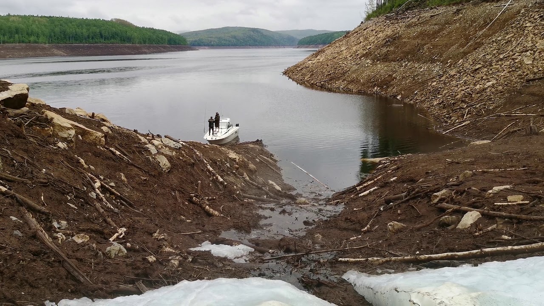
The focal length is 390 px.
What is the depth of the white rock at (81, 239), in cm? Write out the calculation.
Edge pixels: (72, 239), (89, 236)
Physical span ≈ 35.4 cm
Span in pixels = √((89 - 72)² + (239 - 236)²) = 17 px
Depth = focal length × physical span / span in pixels = 390 × 35.4 / 17 = 812.1 cm
